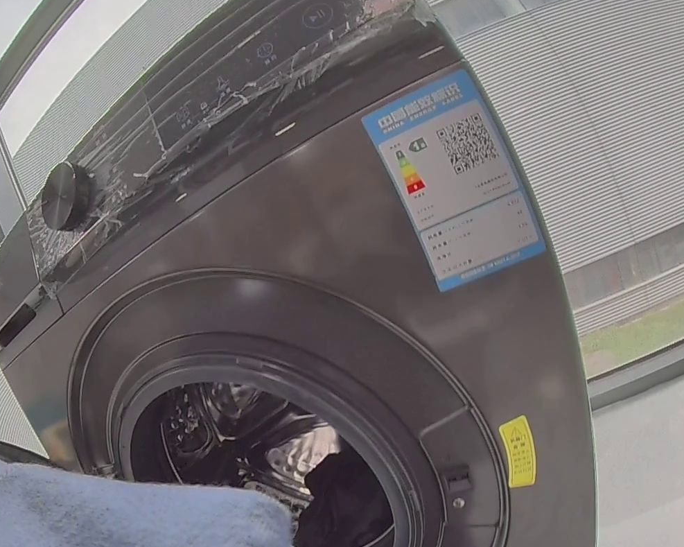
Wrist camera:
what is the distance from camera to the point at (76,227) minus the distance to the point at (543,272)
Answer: 5.1 cm
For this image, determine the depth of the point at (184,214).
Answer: 24.4 cm
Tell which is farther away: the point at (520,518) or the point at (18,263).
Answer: The point at (18,263)
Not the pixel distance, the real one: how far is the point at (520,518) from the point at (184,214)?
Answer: 33.6 cm
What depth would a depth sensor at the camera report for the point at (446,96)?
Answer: 20.7 cm
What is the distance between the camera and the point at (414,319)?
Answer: 22.9 cm
